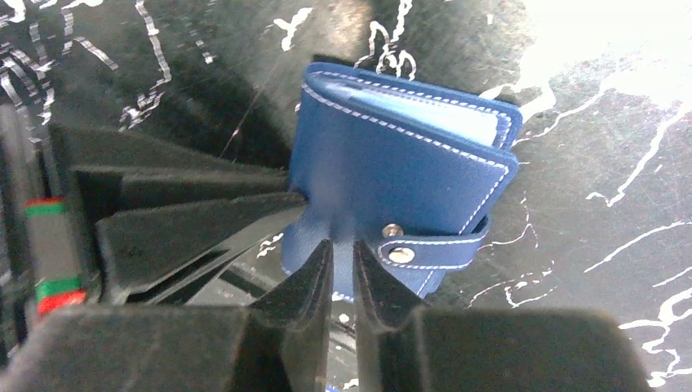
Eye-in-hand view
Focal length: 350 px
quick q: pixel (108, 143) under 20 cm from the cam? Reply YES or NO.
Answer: YES
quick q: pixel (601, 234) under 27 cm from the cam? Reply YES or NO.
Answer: YES
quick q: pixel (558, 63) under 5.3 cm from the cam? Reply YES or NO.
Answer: NO
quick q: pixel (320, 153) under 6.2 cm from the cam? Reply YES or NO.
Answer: NO
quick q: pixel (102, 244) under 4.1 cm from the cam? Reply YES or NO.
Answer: NO
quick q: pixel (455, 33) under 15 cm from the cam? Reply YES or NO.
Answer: YES
